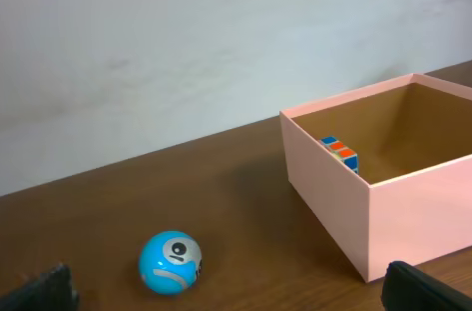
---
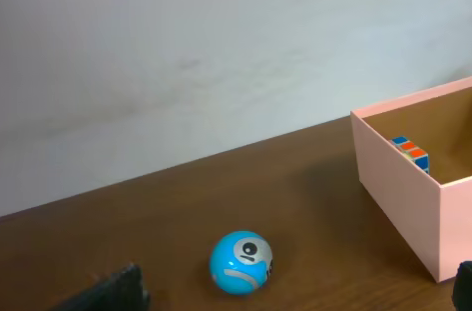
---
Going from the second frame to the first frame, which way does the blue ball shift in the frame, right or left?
left
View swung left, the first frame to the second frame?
yes
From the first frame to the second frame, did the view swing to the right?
no
